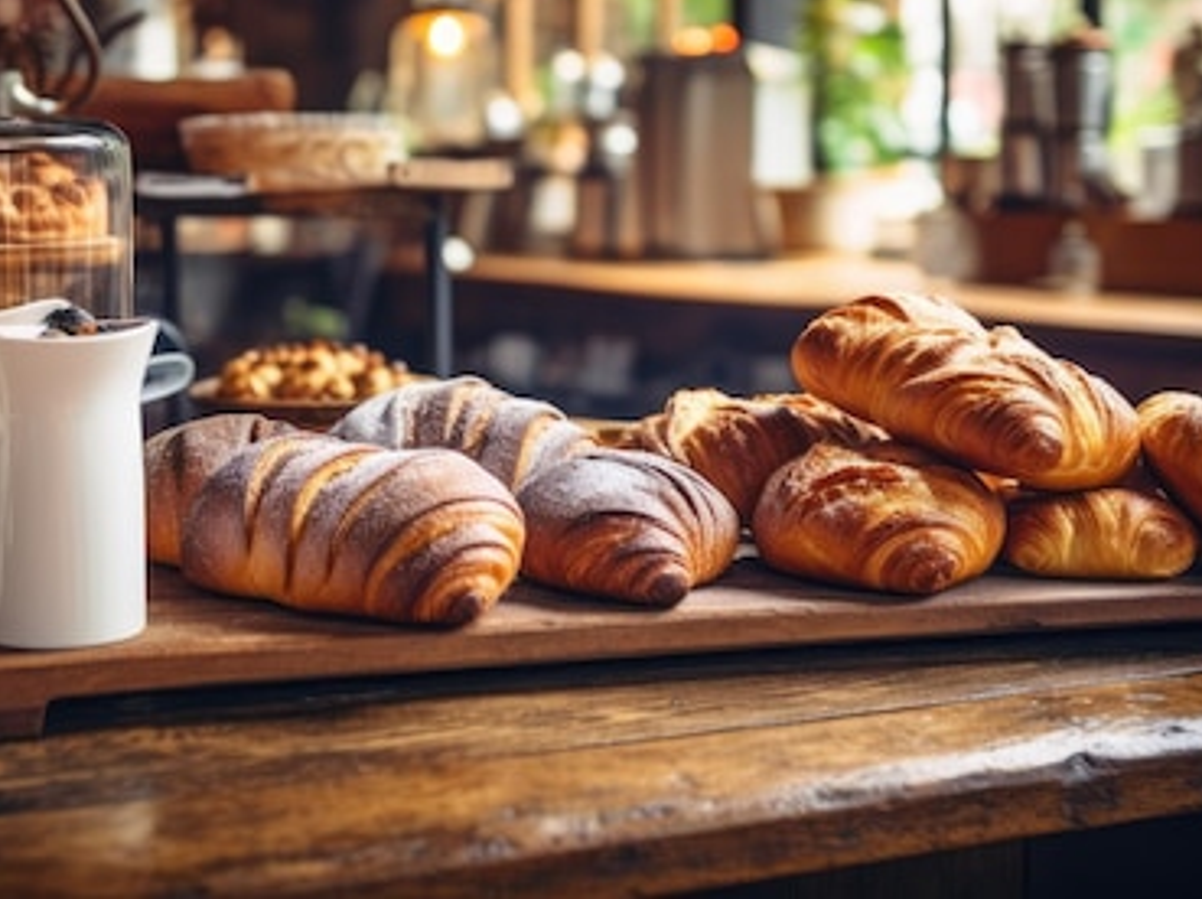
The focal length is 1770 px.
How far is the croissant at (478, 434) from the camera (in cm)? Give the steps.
Edge pixels: (331, 430), (594, 445)
Real size ≈ 19.4 cm
Apparent size = sqrt((594 - 331)^2 + (445 - 430)^2) = 263 px
Depth = focal length * real size / apparent size = 1770 * 19.4 / 263 = 130.6 cm
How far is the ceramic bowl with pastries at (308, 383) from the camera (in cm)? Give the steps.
Edge pixels: (197, 381), (424, 380)
Real size ≈ 25.0 cm
Apparent size = sqrt((424 - 197)^2 + (381 - 380)^2) = 227 px
Depth = focal length * real size / apparent size = 1770 * 25.0 / 227 = 194.9 cm
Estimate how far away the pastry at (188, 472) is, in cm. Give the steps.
Edge pixels: (285, 421), (152, 560)
Real size ≈ 13.4 cm
Apparent size = sqrt((285 - 152)^2 + (560 - 421)^2) = 192 px
Depth = focal length * real size / apparent size = 1770 * 13.4 / 192 = 123.5 cm
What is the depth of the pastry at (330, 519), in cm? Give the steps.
Edge pixels: (189, 508), (524, 549)
Real size ≈ 20.8 cm
Apparent size = sqrt((524 - 189)^2 + (549 - 508)^2) = 337 px
Depth = focal length * real size / apparent size = 1770 * 20.8 / 337 = 109.2 cm
